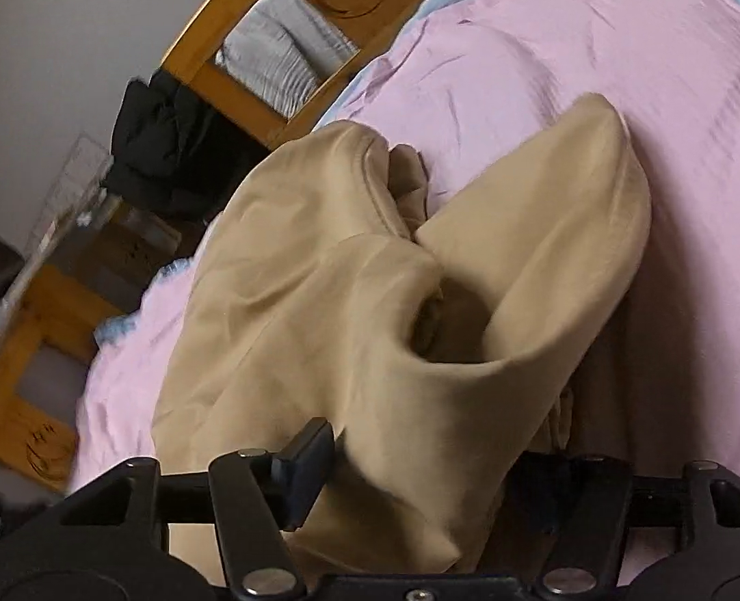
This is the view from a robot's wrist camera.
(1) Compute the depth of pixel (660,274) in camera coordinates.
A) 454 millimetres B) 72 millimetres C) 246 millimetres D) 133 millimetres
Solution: D) 133 millimetres
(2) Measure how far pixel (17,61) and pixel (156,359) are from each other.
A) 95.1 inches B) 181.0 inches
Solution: A) 95.1 inches
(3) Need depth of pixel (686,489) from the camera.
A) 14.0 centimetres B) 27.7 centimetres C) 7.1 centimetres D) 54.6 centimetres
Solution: C) 7.1 centimetres
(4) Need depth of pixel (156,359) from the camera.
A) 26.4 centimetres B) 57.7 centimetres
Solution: B) 57.7 centimetres
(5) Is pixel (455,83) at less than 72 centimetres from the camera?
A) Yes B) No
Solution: A) Yes
